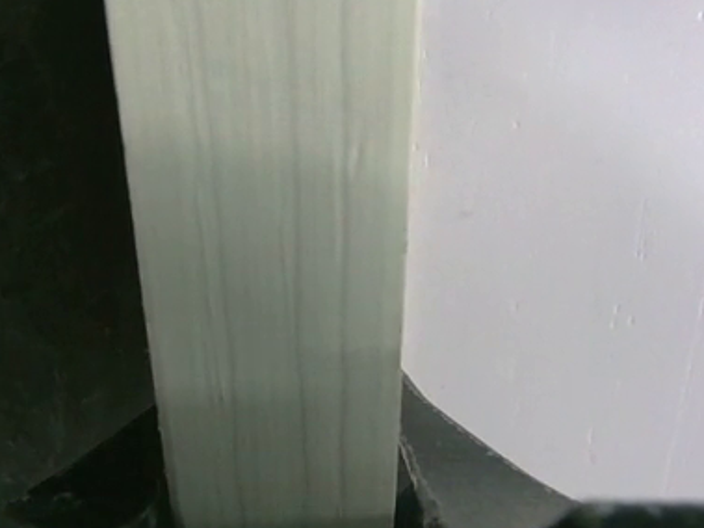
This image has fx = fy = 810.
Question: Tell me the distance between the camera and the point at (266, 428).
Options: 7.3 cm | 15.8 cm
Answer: 7.3 cm

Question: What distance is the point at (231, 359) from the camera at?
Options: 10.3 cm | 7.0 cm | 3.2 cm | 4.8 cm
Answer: 7.0 cm

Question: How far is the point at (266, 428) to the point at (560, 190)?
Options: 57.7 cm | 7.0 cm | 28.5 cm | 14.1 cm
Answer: 57.7 cm

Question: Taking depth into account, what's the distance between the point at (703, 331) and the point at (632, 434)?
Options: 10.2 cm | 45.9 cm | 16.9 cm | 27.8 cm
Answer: 10.2 cm

